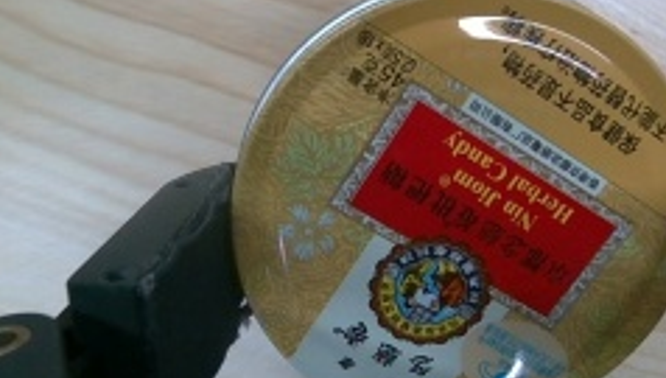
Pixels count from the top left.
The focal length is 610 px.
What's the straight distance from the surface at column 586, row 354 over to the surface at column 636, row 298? 1.0 centimetres
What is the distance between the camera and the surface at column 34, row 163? 14.7 centimetres
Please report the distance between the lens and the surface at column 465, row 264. 7.8 centimetres
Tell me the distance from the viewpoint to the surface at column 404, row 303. 8.0 centimetres
